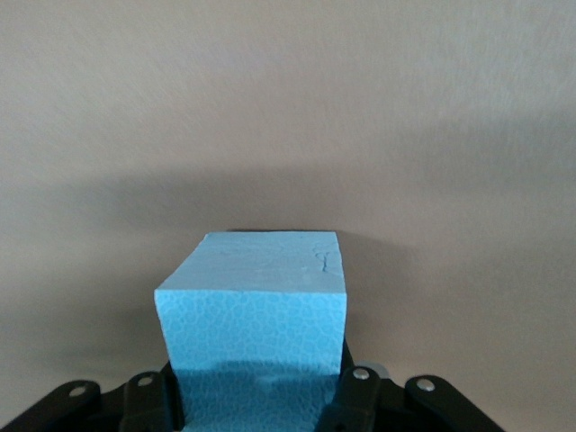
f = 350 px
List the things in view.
A light blue block, black gripper fingers with screws, and a plain greyish-beige surface.
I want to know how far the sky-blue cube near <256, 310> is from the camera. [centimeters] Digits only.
11
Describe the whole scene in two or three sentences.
A light blue block with a textured, foam-like surface sits between the black fingers of a gripper at the bottom of the view. Behind it is a plain greyish-beige surface with soft shadows across it. Nothing else is in view.
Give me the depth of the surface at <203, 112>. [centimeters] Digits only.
15
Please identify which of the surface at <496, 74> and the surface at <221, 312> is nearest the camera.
surface at <221, 312>
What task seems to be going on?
Gripping a block
